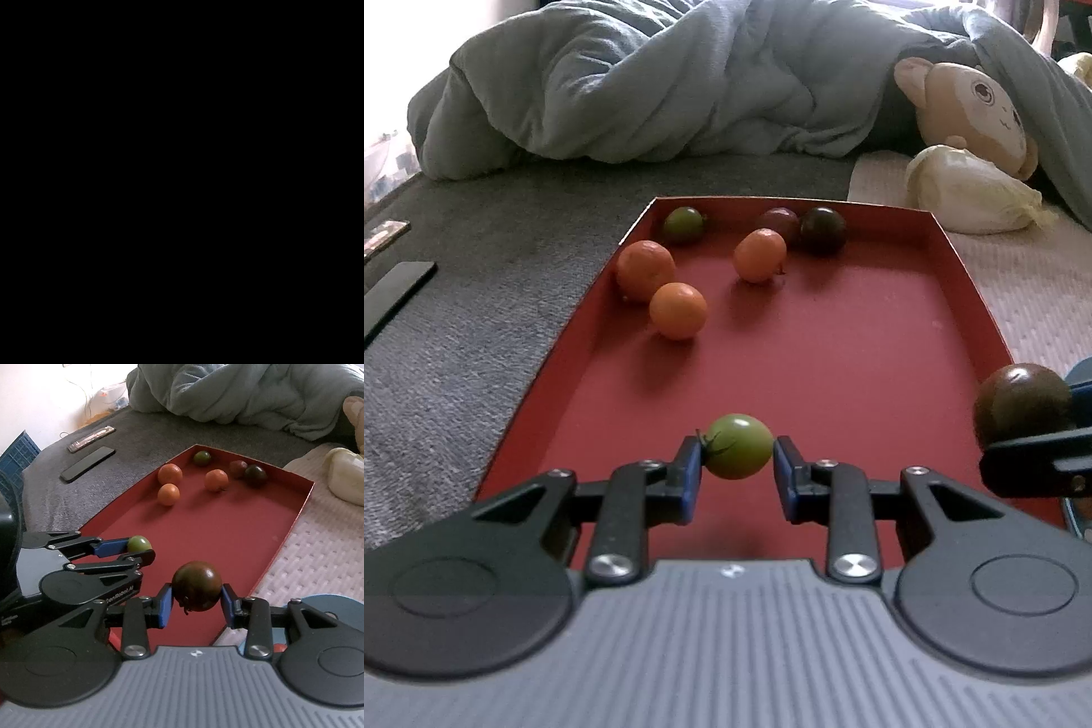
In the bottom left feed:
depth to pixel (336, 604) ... 17.5 cm
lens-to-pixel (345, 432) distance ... 33.0 cm
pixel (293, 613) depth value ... 7.6 cm
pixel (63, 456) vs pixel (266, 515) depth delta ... 26.6 cm
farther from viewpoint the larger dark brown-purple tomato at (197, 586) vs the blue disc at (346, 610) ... the blue disc
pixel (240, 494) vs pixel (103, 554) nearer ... pixel (103, 554)
